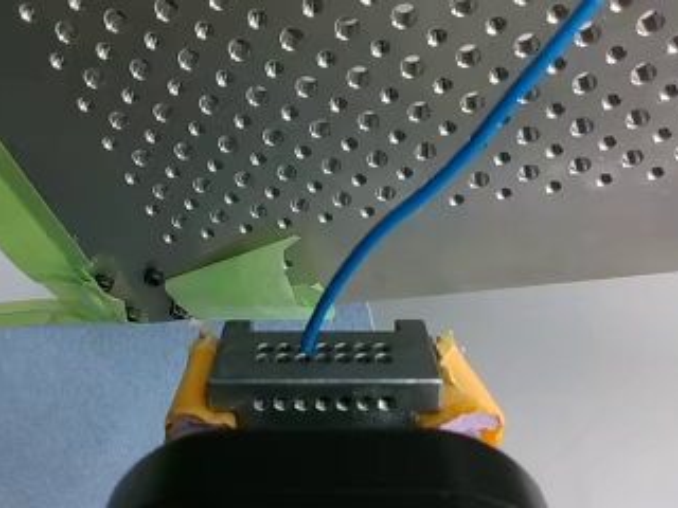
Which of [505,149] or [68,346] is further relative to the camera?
[68,346]

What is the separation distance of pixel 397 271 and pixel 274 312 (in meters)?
0.073

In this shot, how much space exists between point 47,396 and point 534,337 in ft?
1.163

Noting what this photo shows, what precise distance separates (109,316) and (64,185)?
105 millimetres

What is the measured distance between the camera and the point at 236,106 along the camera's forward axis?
25.7 centimetres

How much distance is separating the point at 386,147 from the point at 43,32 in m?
0.139

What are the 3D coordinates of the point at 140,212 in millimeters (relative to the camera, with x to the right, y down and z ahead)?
(-96, -20, 307)

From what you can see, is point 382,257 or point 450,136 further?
point 382,257

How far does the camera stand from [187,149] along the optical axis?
0.911 ft

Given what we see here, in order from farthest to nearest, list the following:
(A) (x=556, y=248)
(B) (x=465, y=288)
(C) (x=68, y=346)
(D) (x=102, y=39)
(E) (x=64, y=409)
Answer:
(E) (x=64, y=409), (C) (x=68, y=346), (B) (x=465, y=288), (A) (x=556, y=248), (D) (x=102, y=39)

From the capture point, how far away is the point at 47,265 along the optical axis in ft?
1.124

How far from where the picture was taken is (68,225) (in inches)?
12.47

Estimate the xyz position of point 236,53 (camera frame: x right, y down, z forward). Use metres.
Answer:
(-0.039, -0.075, 0.241)

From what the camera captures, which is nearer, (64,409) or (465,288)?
(465,288)

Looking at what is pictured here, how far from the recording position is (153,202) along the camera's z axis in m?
0.300

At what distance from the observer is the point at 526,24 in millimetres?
227

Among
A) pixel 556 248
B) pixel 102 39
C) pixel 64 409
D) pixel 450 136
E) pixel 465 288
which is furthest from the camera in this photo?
pixel 64 409

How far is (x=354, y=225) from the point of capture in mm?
306

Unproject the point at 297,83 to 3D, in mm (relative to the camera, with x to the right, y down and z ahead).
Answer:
(-16, -66, 248)

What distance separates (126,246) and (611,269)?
24.5cm

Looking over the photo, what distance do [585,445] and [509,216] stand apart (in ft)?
1.197

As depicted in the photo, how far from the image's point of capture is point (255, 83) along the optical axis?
24.9 centimetres

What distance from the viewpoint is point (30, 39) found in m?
0.238
